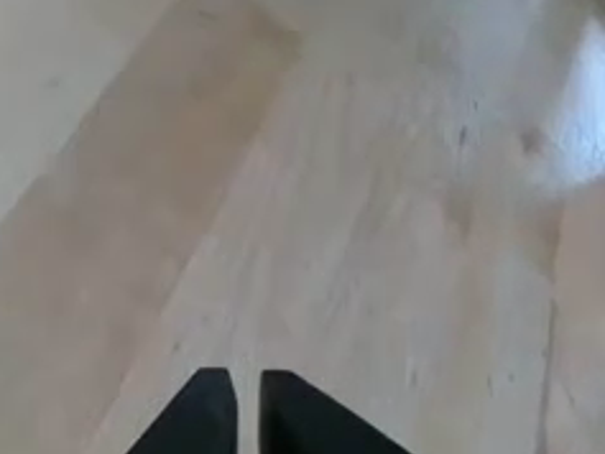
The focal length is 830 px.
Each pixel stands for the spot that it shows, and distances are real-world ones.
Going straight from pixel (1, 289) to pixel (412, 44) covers 236 mm.
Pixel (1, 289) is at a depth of 189 mm.
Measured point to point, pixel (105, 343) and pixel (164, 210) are 48 mm apart.
